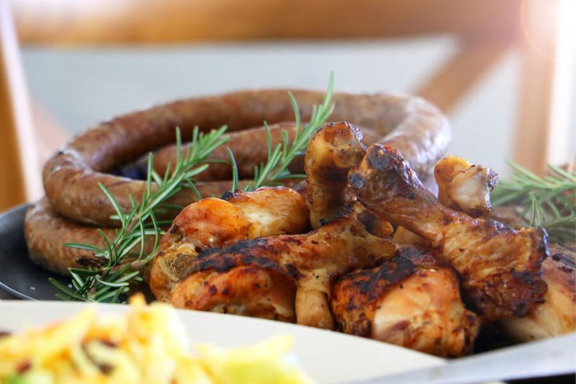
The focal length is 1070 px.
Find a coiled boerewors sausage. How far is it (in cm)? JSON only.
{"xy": [213, 113], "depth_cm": 59.4}
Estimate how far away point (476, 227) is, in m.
0.37
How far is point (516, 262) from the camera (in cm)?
35.9
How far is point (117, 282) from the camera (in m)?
0.40
